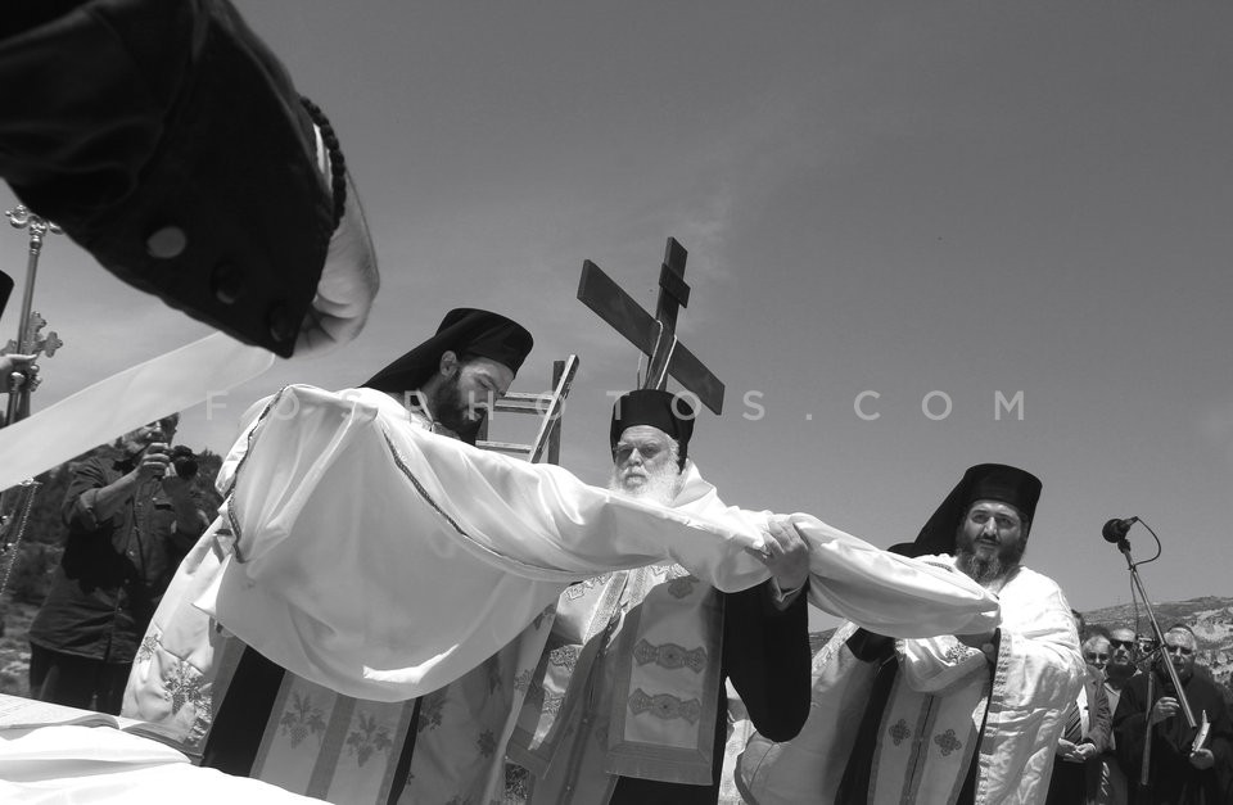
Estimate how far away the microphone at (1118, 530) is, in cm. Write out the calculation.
Edge pixels: (1134, 516), (1121, 548)
True span across the view ~ 24.2 cm
Span in the image = sqrt((1134 - 1121)**2 + (548 - 516)**2) = 35 px
Focal length ~ 1070 px
Depth = focal length * true span / span in the image = 1070 * 24.2 / 35 = 739.8 cm
